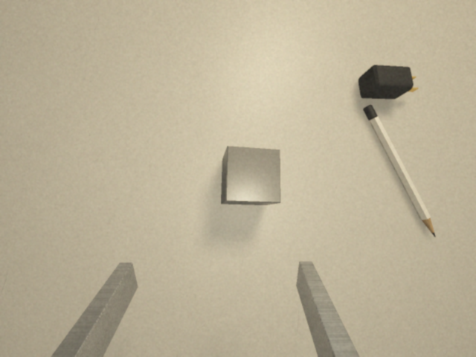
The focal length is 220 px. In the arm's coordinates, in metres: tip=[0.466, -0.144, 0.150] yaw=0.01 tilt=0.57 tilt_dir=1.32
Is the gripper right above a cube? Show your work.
Cube: pixel (251, 176)
Spot straight below the gripper: (210, 250)
Error right in the image ≈ 0.027 m
Error up in the image ≈ 0.056 m
Image right, in the arm's axes = (cos(yaw), sin(yaw)) = (cos(0.01), sin(0.01)) = (1.000, 0.010)
Image up, in the arm's axes = (-sin(yaw), cos(yaw)) = (-0.010, 1.000)
Move = error right × image right + error up × image up = 0.027 × (1.000, 0.010) + 0.056 × (-0.010, 1.000) = (0.026, 0.056) m
New position = tip + move = (0.466, -0.144) + (0.026, 0.056) = (0.492, -0.088) m
Length of the move = √(0.026² + 0.056²) = 0.062 m
Lined up (within 0.02 m)? 0.062 ≥ 0.02, so no
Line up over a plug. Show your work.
Plug: pixel (386, 82)
Spot straight below the gripper: (210, 250)
Error right in the image ≈ 0.164 m
Error up in the image ≈ 0.152 m
Image right, in the arm's axes = (cos(yaw), sin(yaw)) = (cos(0.01), sin(0.01)) = (1.000, 0.010)
Image up, in the arm's axes = (-sin(yaw), cos(yaw)) = (-0.010, 1.000)
Move = error right × image right + error up × image up = 0.164 × (1.000, 0.010) + 0.152 × (-0.010, 1.000) = (0.162, 0.154) m
New position = tip + move = (0.466, -0.144) + (0.162, 0.154) = (0.628, 0.010) m
Length of the move = √(0.162² + 0.154²) = 0.224 m
Lined up before the move (within 0.02 m)? 0.224 ≥ 0.02, so no
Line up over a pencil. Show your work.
Pencil: pixel (399, 167)
Spot straight below the gripper: (210, 250)
Error right in the image ≈ 0.185 m
Error up in the image ≈ 0.073 m
Image right, in the arm's axes = (cos(yaw), sin(yaw)) = (cos(0.01), sin(0.01)) = (1.000, 0.010)
Image up, in the arm's axes = (-sin(yaw), cos(yaw)) = (-0.010, 1.000)
Move = error right × image right + error up × image up = 0.185 × (1.000, 0.010) + 0.073 × (-0.010, 1.000) = (0.184, 0.075) m
New position = tip + move = (0.466, -0.144) + (0.184, 0.075) = (0.650, -0.069) m
Length of the move = √(0.184² + 0.075²) = 0.199 m
Lined up before the move (within 0.02 m)? 0.199 ≥ 0.02, so no
